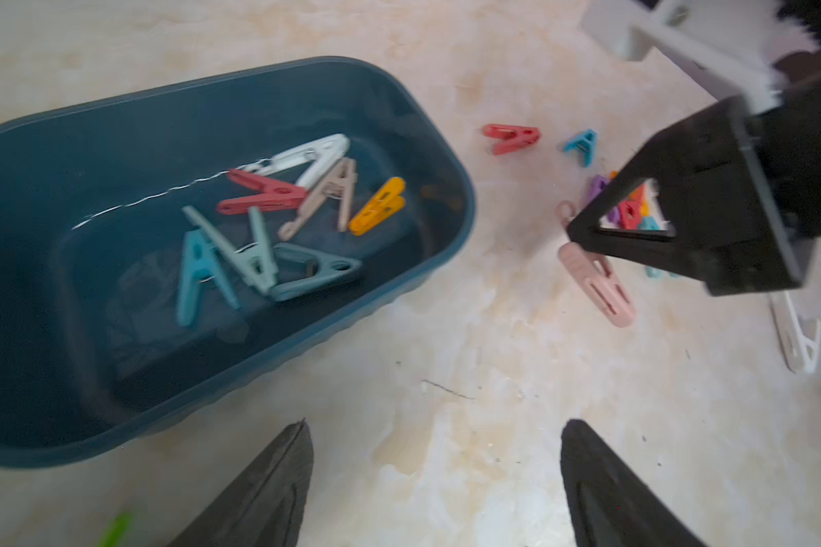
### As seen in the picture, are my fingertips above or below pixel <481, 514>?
The fingertips appear above pixel <481, 514> in the picture.

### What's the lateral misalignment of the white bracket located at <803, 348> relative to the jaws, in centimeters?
31.0 centimeters right to line up with the white bracket located at <803, 348>.

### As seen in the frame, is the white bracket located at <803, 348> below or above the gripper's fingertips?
The white bracket located at <803, 348> appears above the gripper's fingertips in the frame.

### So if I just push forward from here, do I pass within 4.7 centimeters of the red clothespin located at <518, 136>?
no

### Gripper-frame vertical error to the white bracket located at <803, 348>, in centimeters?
The up/down offset of the white bracket located at <803, 348> from the tool axis, in the end effector's frame, is 10.8 centimeters down.

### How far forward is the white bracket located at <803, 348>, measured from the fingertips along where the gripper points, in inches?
About 6.2 inches along the axis.

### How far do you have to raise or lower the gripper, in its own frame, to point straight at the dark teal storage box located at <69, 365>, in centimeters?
For the arm to point straight at the dark teal storage box located at <69, 365>, its up/down shift in gripper coordinates is 4.2 centimeters down.

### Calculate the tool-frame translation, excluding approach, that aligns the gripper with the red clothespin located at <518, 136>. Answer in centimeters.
In gripper coordinates, pointing the fingers straight at the red clothespin located at <518, 136> calls for a shift of 8.5 centimeters right and 3.1 centimeters up.

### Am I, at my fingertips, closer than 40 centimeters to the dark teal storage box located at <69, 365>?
yes

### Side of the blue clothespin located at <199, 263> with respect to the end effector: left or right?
Left, that's it.

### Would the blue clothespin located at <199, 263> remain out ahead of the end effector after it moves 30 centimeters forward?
no

